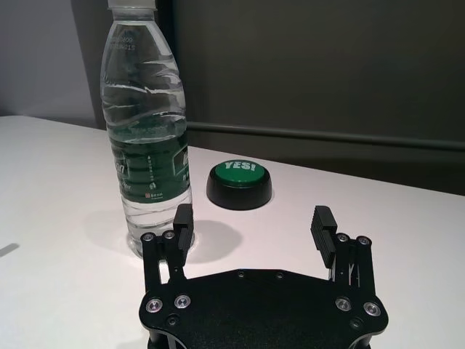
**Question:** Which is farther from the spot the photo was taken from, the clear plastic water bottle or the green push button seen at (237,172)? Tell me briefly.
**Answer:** The green push button is the more distant one.

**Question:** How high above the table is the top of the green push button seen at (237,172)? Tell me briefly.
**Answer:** It reaches 0.039 m.

